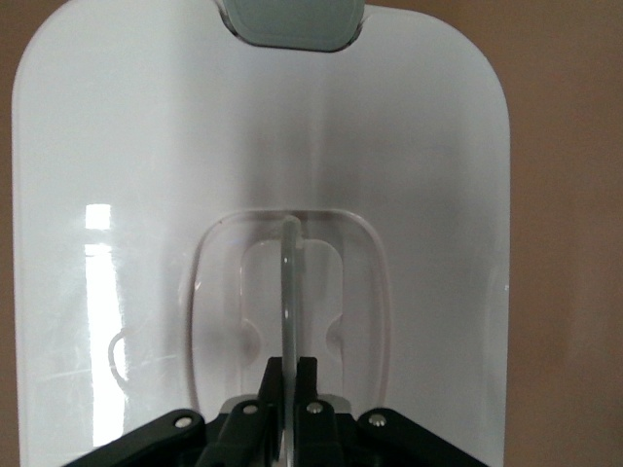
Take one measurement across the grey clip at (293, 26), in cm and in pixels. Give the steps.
Real size ≈ 7.2 cm
Edge pixels: (225, 26), (361, 26)
Apparent size = 361 - 225 = 136 px
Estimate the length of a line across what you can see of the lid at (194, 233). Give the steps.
Real size ≈ 25.9 cm
Edge pixels: (14, 233), (509, 233)
Apparent size = 509 - 14 = 495 px
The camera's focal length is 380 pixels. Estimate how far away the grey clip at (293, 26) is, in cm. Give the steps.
Distance from the camera = focal length × real size / apparent size = 380 × 7.2 / 136 = 20.1 cm
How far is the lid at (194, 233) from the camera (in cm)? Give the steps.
Distance from the camera = focal length × real size / apparent size = 380 × 25.9 / 495 = 19.9 cm
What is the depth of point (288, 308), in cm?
17.3
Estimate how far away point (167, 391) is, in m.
0.186
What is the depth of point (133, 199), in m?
0.183
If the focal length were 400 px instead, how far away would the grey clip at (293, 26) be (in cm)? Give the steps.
Distance from the camera = focal length × real size / apparent size = 400 × 7.2 / 136 = 21.2 cm
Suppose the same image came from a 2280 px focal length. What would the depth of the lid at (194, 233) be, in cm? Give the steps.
Distance from the camera = focal length × real size / apparent size = 2280 × 25.9 / 495 = 119.3 cm
